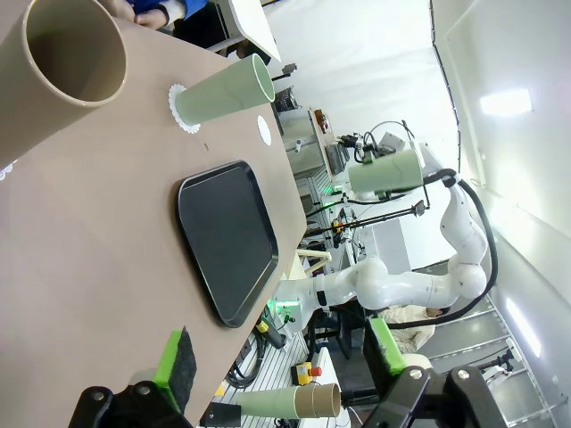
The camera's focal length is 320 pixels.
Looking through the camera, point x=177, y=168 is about 0.489 m away.
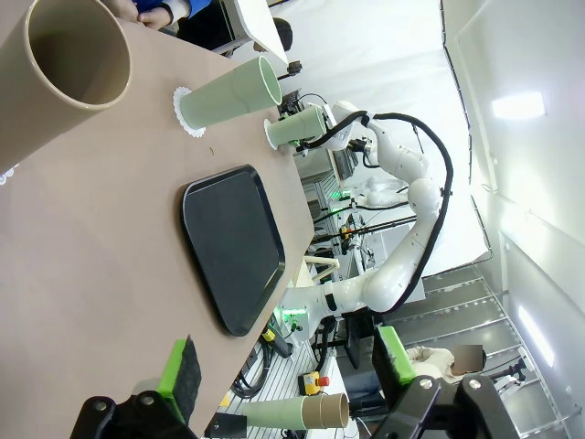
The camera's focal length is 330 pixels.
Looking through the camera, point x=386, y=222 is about 2.537 m away.
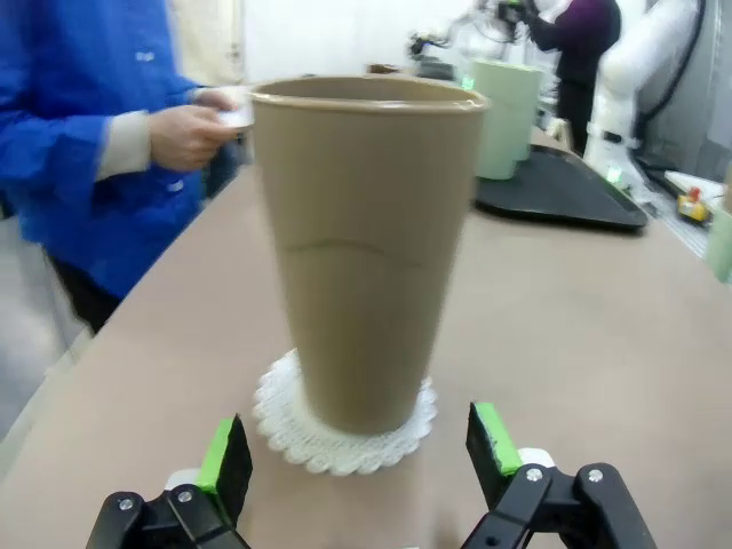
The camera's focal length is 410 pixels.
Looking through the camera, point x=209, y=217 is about 0.410 m away.
